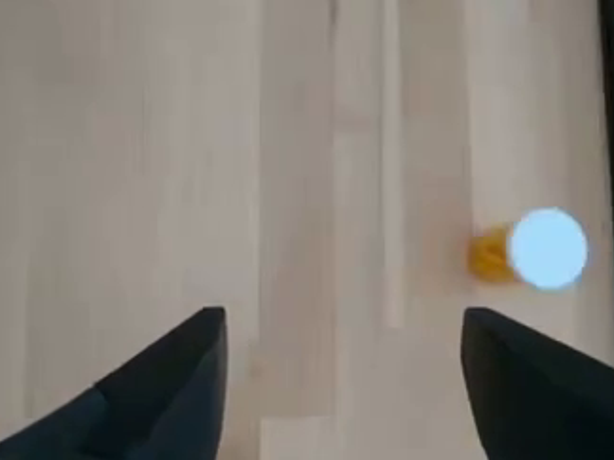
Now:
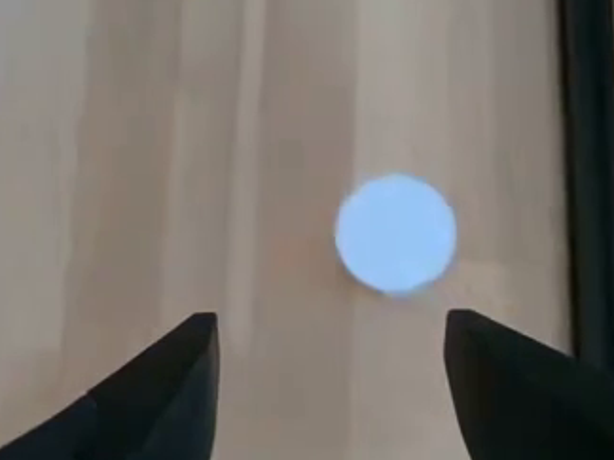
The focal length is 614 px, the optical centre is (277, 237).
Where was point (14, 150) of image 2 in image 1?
[201, 176]
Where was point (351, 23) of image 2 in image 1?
[462, 81]
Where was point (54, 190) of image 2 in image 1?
[239, 209]
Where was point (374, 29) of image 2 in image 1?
[478, 87]
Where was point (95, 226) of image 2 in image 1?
[277, 238]
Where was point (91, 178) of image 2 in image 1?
[270, 200]
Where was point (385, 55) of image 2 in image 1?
[487, 107]
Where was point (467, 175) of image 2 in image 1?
[547, 198]
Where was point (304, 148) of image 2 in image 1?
[434, 177]
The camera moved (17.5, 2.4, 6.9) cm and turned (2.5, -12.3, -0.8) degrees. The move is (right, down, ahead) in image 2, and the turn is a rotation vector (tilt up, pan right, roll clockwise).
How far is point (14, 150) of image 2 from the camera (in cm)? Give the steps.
Same point in image 1: (201, 176)
Lens distortion: small
Without the rotation = (201, 176) rotated by (-2.5, 12.3, 0.8) degrees = (334, 203)
Disparity in x = 334 - 14 = 320 px
Pixels from centre = 334 - 277 = 57 px
Depth = (focal length * move right - pixels from centre * move ahead) / disparity = (614 * 17.5 - 57 * 6.9) / 320 = (10745 - 393.3) / 320 = 10351.7 / 320 = 32.3 cm
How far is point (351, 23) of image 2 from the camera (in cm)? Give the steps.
Same point in image 1: (462, 81)
Lens distortion: small
Without the rotation = (462, 81) rotated by (-2.5, 12.3, 0.8) degrees = (618, 100)
Disparity in x = 618 - 351 = 267 px
Pixels from centre = 618 - 277 = 341 px
Depth = (focal length * move right - pixels from centre * move ahead) / disparity = (614 * 17.5 - 341 * 6.9) / 267 = (10745 - 2352.9) / 267 = 8392.1 / 267 = 31.4 cm
